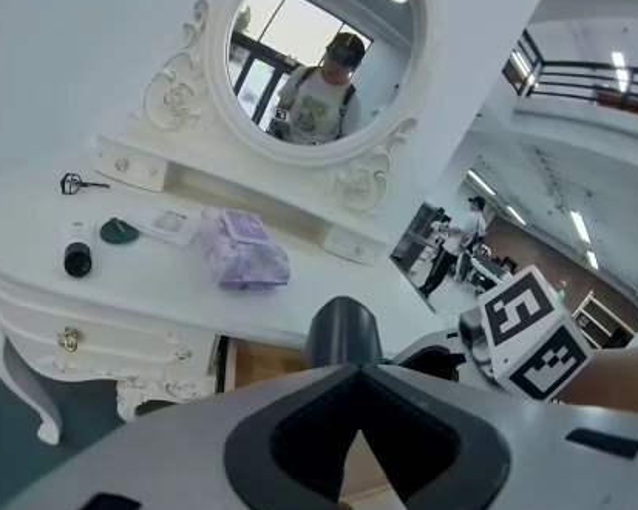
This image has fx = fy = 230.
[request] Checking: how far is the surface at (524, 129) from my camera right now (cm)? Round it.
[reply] 189
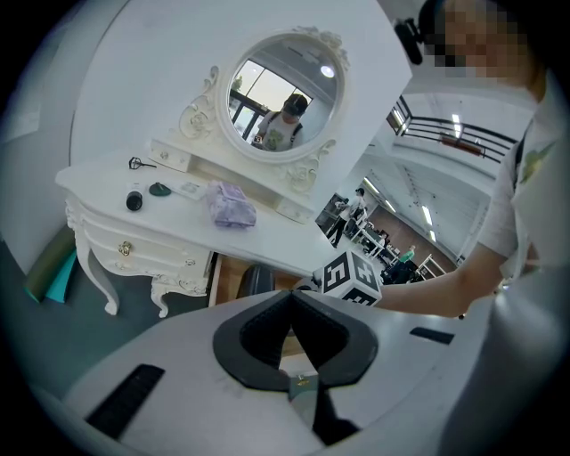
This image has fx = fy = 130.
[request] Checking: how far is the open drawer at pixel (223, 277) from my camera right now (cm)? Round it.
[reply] 35
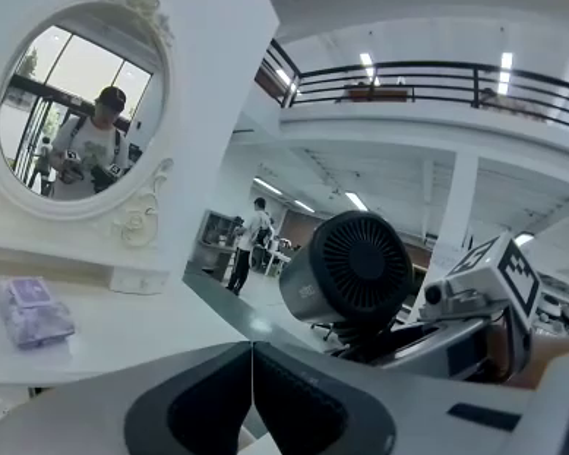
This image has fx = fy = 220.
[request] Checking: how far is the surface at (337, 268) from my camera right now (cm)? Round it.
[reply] 12
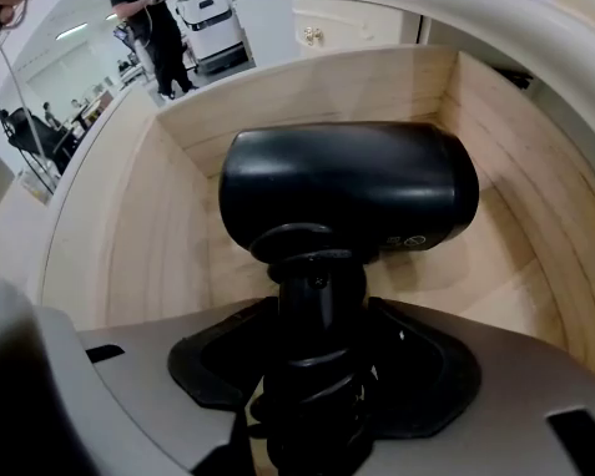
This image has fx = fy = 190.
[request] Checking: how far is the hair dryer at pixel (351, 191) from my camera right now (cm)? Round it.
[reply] 7
